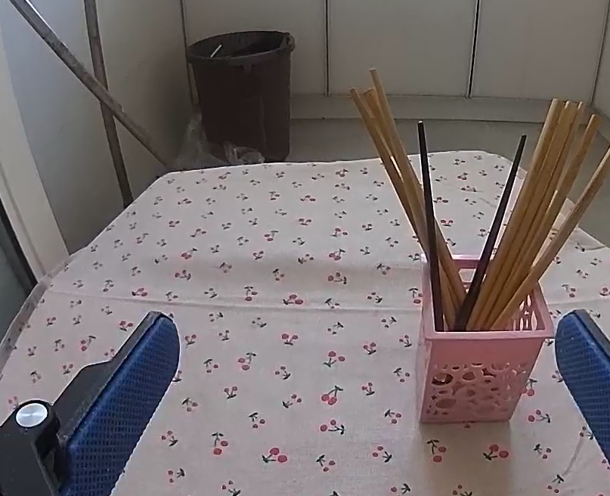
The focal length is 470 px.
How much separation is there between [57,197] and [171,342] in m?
0.689

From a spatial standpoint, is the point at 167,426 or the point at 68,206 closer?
the point at 167,426

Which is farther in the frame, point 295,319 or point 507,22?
point 507,22

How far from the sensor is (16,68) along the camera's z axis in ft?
1.755

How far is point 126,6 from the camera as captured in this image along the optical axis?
2.752 feet

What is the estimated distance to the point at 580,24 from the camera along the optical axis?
1023mm

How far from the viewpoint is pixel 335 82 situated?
1.228 m

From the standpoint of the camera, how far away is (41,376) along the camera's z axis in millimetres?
358

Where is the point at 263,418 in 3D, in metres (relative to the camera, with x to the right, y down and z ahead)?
(-0.033, 0.126, 0.328)

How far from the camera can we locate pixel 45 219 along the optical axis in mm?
492

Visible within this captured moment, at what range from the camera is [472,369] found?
26.5cm

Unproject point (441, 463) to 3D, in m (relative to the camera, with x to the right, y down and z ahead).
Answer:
(0.088, 0.150, 0.286)

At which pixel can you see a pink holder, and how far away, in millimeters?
(481, 366), 262 millimeters

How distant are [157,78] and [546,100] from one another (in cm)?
108.5

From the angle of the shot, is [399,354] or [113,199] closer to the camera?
[399,354]

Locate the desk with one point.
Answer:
[233,270]

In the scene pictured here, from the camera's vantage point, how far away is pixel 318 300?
0.420 meters

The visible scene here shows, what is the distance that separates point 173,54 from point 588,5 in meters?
1.146

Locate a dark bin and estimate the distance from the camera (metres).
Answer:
(245, 93), 0.977 metres

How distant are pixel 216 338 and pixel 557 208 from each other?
0.286 m
